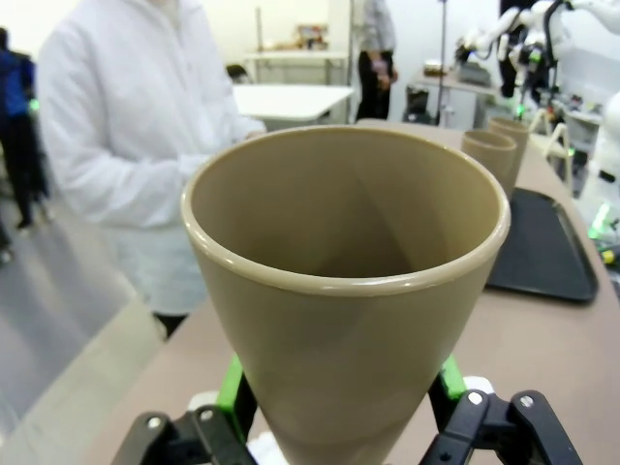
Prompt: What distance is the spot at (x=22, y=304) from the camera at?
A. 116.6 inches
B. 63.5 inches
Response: B

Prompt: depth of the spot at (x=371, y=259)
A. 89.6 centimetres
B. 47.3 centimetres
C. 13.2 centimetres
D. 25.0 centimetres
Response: C

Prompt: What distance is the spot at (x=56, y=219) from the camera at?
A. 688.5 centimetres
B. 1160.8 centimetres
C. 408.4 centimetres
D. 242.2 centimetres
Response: D

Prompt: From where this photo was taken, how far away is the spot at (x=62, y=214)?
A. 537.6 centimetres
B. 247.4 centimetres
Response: B

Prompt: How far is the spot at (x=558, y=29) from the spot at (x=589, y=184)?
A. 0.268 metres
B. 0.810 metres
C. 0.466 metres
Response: C

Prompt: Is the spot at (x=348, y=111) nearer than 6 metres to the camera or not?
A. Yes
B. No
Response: A

